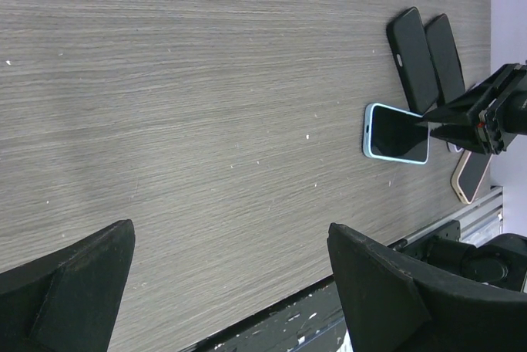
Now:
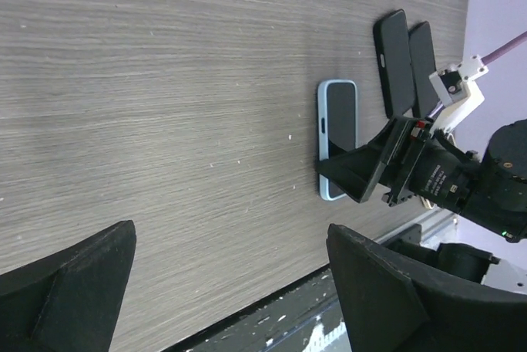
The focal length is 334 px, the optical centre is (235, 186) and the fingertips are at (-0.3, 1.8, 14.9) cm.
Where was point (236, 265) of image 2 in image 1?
[263, 261]
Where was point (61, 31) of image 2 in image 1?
[91, 55]
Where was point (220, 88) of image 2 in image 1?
[236, 94]
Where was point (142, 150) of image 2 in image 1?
[166, 155]
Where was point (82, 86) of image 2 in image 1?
[110, 101]
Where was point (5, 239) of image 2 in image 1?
[52, 237]
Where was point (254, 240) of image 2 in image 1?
[279, 237]
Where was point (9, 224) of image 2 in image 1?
[54, 223]
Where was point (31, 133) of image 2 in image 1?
[69, 144]
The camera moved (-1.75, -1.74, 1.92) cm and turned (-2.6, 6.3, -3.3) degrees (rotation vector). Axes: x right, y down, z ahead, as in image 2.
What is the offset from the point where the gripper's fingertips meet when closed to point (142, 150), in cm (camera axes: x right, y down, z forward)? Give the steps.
Match in image 1: (166, 155)
Lens distortion: small
Without the rotation = (166, 155) rotated by (2.6, -6.3, 3.3) degrees = (129, 133)
Parallax in y = 133 - 150 = -17 px
Pixels from centre = 133 - 186 = -53 px
Depth = (focal length · move down - pixels from centre · move ahead) / parallax = (334 · (-1.74) - (-53) · 1.92) / (-17) = (-581.16 - (-101.76)) / (-17) = -479.4 / (-17) = 28.2 cm
Right of the camera = (x - centre x) · depth / focal length = (142 - 235) · 28.2 / 334 = -7.9 cm
Down from the camera = (y - centre y) · depth / focal length = (150 - 186) · 28.2 / 334 = -3.0 cm
From the fingertips = (right, down, depth) - fingertips = (-7.9, -3.0, 28.2) - (-0.3, 1.8, 14.9) = (-7.6, -4.8, 13.3) cm
Between the fingers? no
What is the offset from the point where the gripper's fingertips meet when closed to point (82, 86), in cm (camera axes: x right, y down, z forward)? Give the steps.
Match in image 1: (110, 101)
Lens distortion: small
Without the rotation = (110, 101) rotated by (2.6, -6.3, 3.3) degrees = (70, 71)
Parallax in y = 71 - 86 = -15 px
Pixels from centre = 71 - 186 = -115 px
Depth = (focal length · move down - pixels from centre · move ahead) / parallax = (334 · (-1.74) - (-115) · 1.92) / (-15) = (-581.16 - (-220.8)) / (-15) = -360.36 / (-15) = 24.0 cm
Right of the camera ≈ -11.2 cm
Down from the camera ≈ -7.2 cm
From the fingertips = (right, down, depth) - fingertips = (-11.2, -7.2, 24.0) - (-0.3, 1.8, 14.9) = (-10.9, -9.0, 9.1) cm
Between the fingers? no
